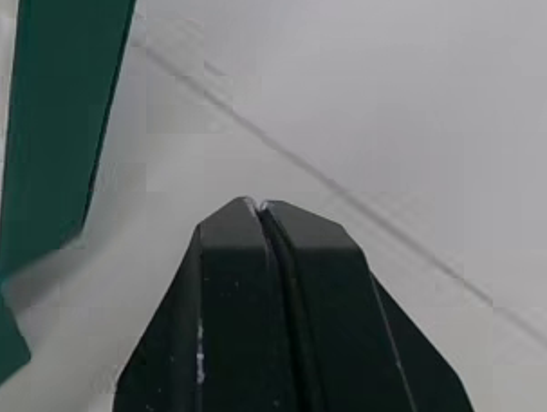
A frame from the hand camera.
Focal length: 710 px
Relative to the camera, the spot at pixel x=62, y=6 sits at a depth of 12.5 centimetres.
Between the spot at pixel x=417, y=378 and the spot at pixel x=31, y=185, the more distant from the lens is the spot at pixel x=31, y=185.
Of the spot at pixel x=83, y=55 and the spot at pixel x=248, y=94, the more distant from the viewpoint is the spot at pixel x=248, y=94.
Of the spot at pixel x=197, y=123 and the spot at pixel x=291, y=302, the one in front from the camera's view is the spot at pixel x=291, y=302.
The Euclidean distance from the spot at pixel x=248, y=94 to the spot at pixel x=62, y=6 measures 14.4 centimetres.
